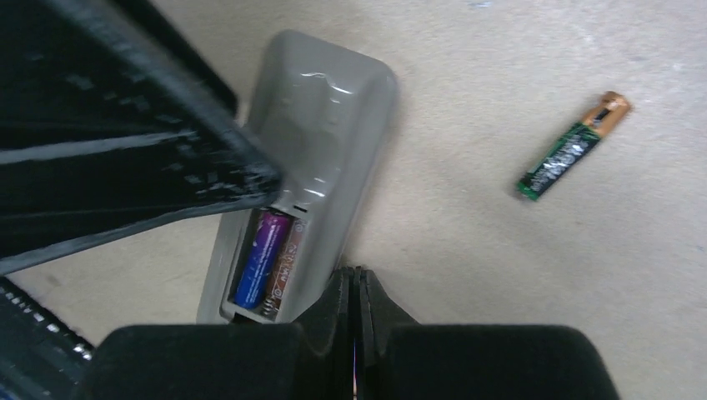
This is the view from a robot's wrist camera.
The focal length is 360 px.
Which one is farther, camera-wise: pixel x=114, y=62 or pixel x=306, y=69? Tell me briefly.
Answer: Pixel x=306, y=69, I'd say.
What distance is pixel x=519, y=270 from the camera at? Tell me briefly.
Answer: 141 millimeters.
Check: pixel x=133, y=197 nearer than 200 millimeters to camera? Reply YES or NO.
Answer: YES
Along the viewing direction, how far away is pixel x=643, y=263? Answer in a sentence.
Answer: Pixel x=643, y=263 sits about 133 millimeters away.
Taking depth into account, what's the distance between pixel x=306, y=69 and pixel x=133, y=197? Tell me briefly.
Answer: Just about 80 millimeters.
